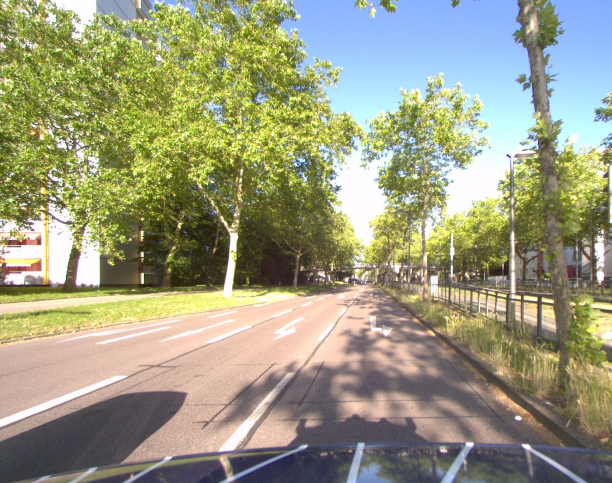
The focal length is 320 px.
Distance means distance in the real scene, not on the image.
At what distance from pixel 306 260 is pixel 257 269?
28.2 meters

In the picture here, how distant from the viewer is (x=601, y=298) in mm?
15468

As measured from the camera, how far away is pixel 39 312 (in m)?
14.2

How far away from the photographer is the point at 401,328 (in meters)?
9.89

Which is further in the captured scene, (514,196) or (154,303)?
(154,303)

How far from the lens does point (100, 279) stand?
39115 millimetres

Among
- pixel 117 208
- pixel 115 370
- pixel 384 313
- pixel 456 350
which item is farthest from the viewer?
pixel 117 208

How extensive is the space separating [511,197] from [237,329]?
31.9ft

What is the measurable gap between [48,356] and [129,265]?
38.5m

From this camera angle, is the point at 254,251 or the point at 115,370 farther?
the point at 254,251

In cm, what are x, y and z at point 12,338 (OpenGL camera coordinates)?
(-826, -287, -1055)

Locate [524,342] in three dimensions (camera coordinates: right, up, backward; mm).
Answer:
(4697, -2130, -6043)

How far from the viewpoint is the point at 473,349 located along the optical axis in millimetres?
5555

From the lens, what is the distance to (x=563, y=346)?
137 inches

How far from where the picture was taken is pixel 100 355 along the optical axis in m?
8.61

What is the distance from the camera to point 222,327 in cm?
1258

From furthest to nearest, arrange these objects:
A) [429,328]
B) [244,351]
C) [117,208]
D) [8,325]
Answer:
[117,208], [8,325], [429,328], [244,351]

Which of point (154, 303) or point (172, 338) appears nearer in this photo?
point (172, 338)

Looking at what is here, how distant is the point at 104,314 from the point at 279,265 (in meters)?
43.4

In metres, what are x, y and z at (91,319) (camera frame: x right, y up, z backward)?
(-7.92, -3.06, -13.45)

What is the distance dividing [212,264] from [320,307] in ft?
85.9

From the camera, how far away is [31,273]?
1542 inches

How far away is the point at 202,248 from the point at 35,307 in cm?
2478
